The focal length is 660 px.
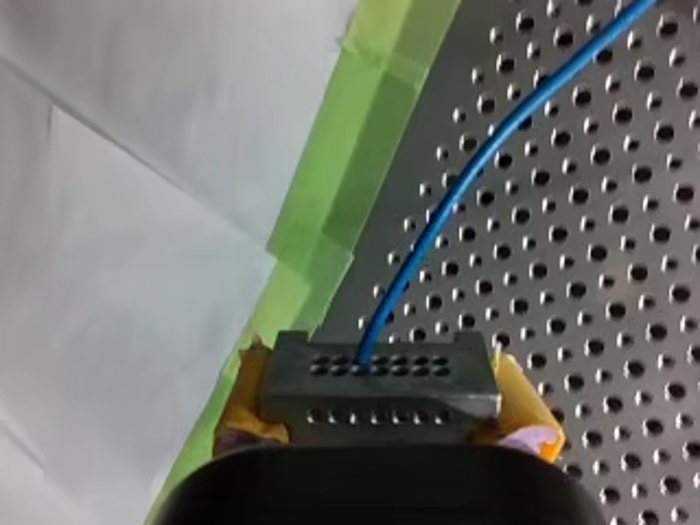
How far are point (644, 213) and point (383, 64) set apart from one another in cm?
15.0

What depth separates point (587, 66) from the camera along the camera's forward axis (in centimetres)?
30.7

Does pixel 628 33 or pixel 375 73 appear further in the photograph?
pixel 375 73

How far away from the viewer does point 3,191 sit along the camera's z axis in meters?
0.481

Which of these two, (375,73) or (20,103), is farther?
(20,103)

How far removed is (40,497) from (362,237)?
329mm

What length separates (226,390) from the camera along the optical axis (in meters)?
0.407

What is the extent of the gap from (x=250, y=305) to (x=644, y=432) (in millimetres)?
225

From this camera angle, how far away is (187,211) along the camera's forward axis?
41.0 centimetres

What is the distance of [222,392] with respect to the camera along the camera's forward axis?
1.340ft

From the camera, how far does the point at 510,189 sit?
329 mm

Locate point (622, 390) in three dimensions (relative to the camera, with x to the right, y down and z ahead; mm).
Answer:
(131, 61, 311)

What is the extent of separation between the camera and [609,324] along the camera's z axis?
312 mm

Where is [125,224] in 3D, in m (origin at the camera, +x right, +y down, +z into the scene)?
(-0.145, -0.025, 0.434)

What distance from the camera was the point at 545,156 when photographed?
318mm

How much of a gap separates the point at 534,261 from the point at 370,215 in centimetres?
9.1

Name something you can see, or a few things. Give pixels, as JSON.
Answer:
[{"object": "grey connector", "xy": [379, 379]}, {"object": "blue cable", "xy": [473, 173]}]

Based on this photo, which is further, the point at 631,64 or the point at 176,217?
the point at 176,217
